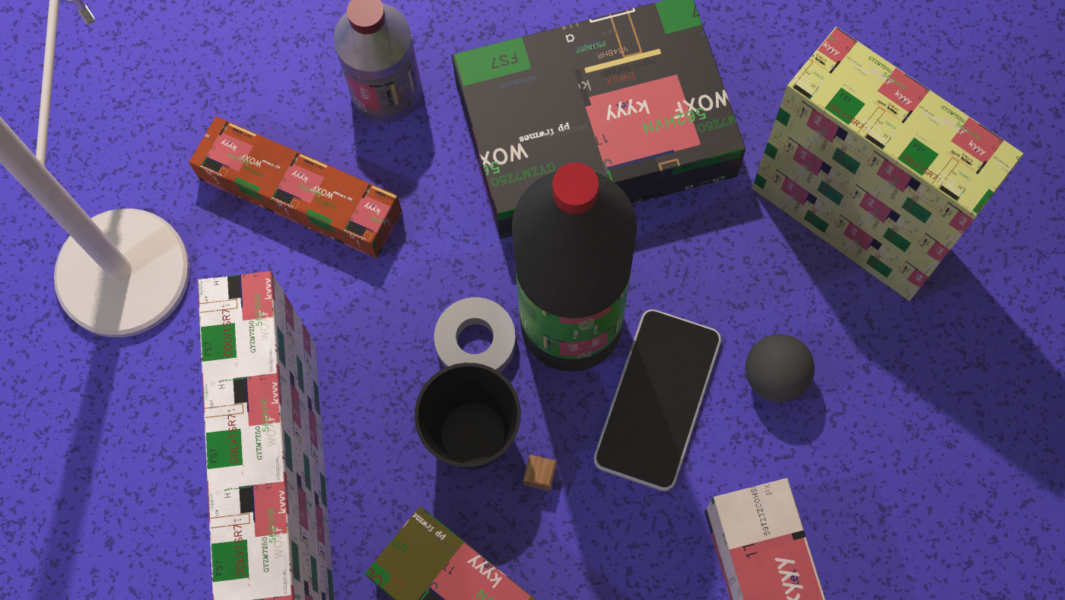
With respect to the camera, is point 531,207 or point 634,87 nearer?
point 531,207

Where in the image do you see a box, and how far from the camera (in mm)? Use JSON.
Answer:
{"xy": [601, 106], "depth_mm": 1196}

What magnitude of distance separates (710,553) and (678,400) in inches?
5.07

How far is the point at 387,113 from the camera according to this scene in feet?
4.08

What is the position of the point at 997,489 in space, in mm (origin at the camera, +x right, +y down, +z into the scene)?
(384, 157, 1152)

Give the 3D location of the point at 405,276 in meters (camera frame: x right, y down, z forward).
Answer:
(-0.111, -0.020, 1.218)

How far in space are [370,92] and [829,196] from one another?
1.312ft

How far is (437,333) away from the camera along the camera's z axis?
1182 millimetres

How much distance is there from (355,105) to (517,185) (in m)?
0.19

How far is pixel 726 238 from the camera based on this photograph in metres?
1.22

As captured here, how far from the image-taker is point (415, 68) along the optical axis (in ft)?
4.00

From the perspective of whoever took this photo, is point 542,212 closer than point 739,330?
Yes

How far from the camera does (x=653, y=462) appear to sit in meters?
1.16

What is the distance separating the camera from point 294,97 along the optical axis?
1273mm

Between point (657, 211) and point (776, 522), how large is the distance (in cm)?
30.5

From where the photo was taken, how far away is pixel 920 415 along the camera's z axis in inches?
46.15

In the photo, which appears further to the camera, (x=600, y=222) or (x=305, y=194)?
(x=305, y=194)

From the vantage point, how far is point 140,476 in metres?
1.17
